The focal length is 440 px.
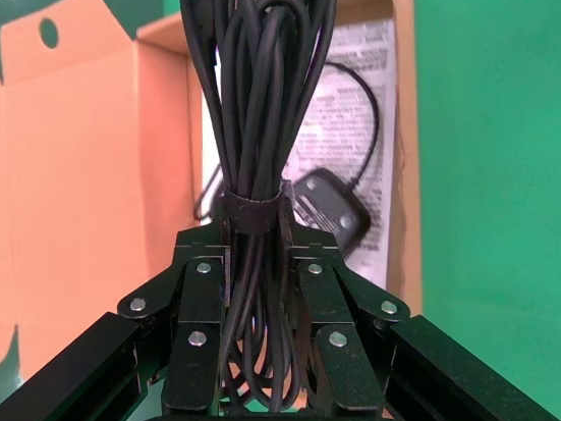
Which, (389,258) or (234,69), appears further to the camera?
(389,258)

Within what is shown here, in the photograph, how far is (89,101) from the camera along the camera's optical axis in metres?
0.293

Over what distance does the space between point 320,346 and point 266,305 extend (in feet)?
0.207

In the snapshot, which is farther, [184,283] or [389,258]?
[389,258]

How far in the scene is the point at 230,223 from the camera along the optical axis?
5.74 inches

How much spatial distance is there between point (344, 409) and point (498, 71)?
0.199 metres

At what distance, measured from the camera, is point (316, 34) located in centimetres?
13.1

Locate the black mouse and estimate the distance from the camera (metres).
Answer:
(329, 205), 0.257 metres

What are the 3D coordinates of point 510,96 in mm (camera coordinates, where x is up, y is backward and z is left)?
(55, -223, -109)

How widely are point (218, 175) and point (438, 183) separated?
0.138 meters

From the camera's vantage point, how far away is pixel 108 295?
0.306m

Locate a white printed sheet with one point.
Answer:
(331, 125)

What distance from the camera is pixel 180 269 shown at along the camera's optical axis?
12.3cm

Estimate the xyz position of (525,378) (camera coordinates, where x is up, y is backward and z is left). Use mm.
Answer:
(-83, -234, -120)

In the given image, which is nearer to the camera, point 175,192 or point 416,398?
point 416,398

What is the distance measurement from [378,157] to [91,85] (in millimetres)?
196

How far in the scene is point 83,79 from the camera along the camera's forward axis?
0.963 ft

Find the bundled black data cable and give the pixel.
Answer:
(251, 159)

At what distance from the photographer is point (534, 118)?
0.721 ft

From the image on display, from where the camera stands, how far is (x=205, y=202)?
0.310 meters
